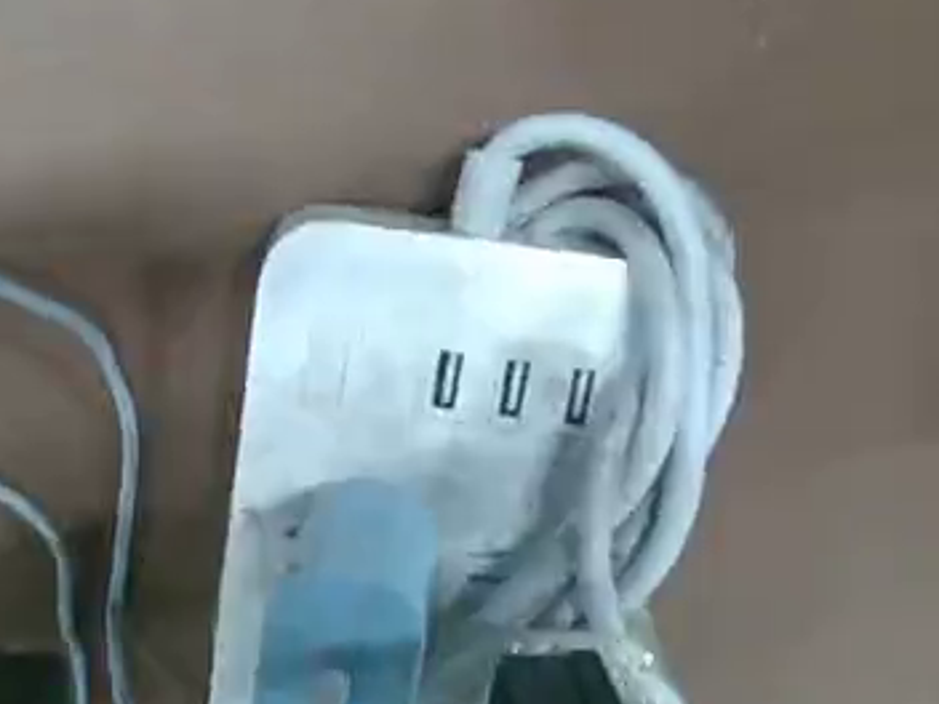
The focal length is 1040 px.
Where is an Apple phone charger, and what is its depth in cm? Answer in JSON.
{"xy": [342, 614], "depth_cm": 17.5}
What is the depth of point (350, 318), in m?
0.200
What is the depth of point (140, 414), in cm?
23.0
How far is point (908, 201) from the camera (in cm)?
26.6
